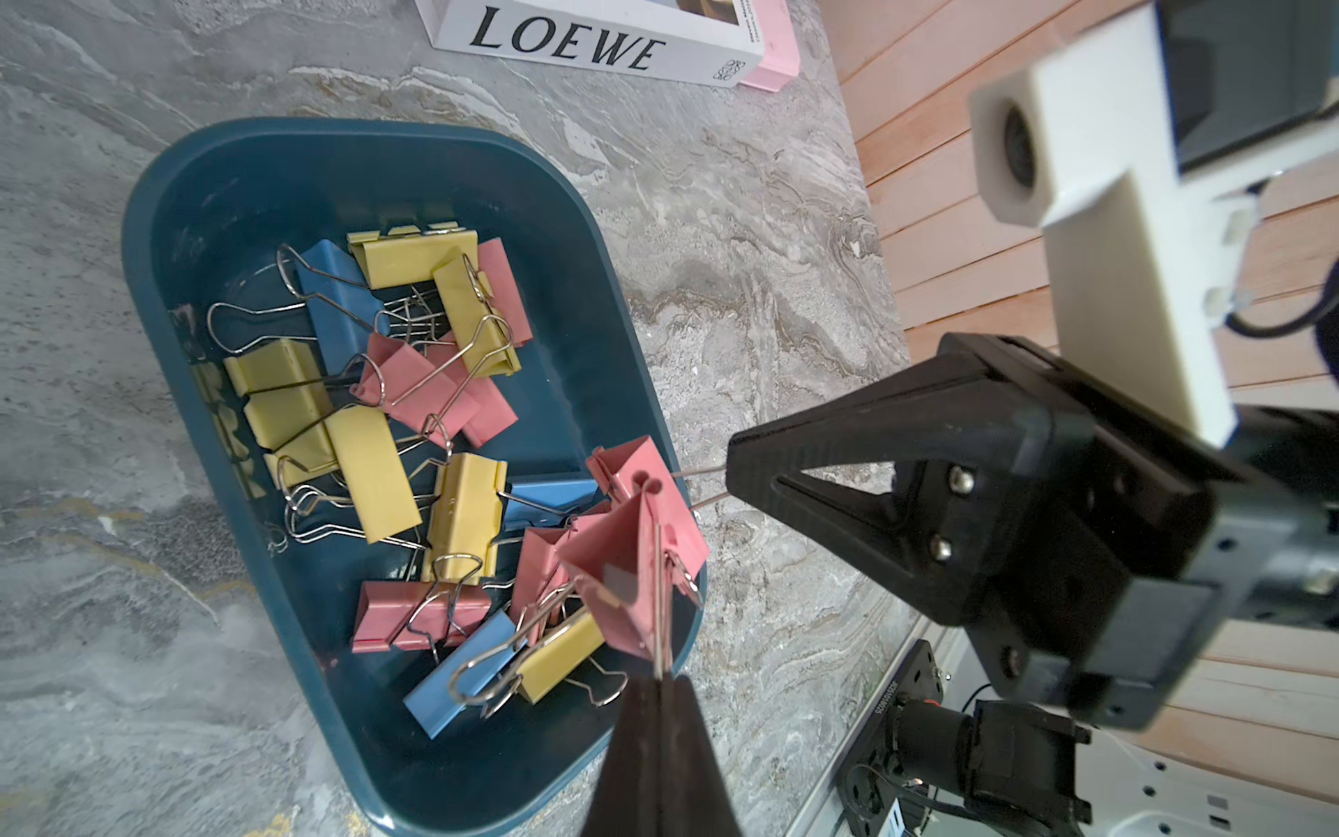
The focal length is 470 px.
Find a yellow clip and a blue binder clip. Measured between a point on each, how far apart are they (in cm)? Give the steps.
Yellow clip: at (471, 478), depth ≈ 20.8 cm
Blue binder clip: at (434, 710), depth ≈ 19.8 cm
Difference across the image ≈ 9.1 cm
Depth difference = 20.8 - 19.8 = 1.0 cm
Distance = √(difference across the image² + depth difference²) = √(9.1² + 1.0²) = 9.2 cm
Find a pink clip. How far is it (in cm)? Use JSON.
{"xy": [495, 266], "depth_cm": 23.6}
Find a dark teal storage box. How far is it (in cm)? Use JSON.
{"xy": [258, 184], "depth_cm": 16.1}
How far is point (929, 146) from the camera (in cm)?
56.6
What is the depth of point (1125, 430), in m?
0.10
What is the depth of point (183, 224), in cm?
14.7
